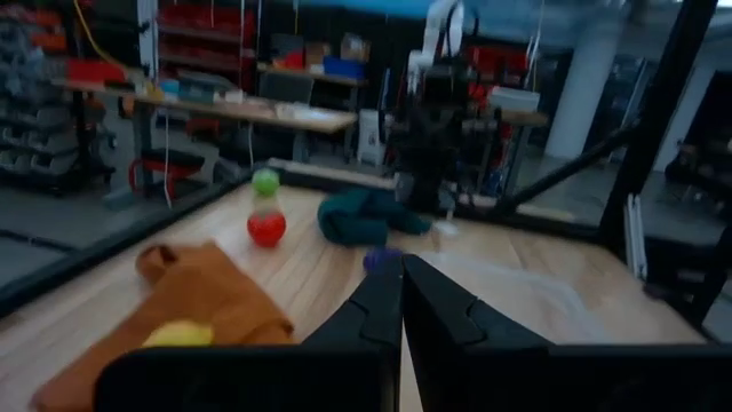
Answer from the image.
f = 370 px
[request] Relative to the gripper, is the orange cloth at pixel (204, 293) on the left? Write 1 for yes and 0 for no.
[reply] 1
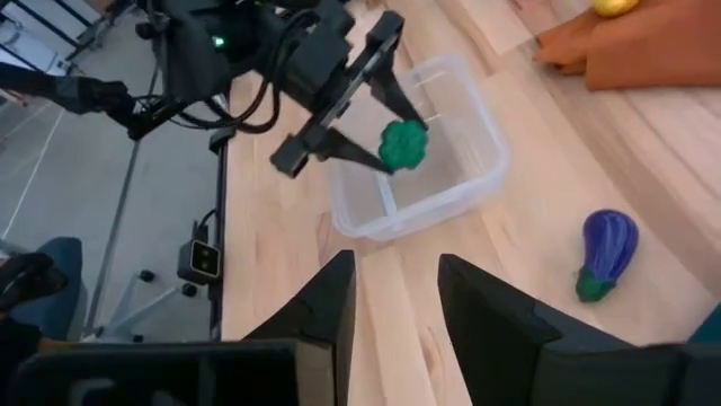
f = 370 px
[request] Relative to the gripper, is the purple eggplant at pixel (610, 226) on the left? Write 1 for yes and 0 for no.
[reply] 0
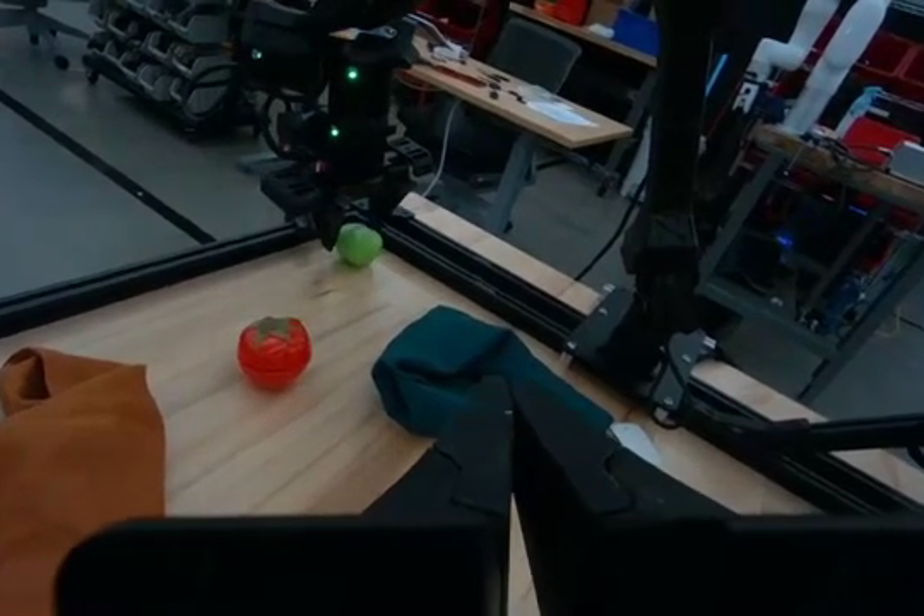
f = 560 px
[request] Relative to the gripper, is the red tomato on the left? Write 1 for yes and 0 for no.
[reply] 1
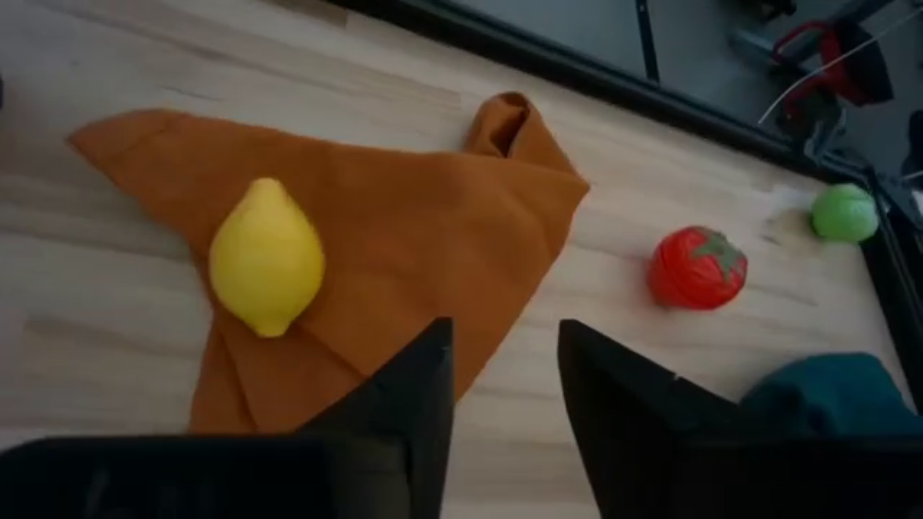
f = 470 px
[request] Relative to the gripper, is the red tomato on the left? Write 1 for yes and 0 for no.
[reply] 0
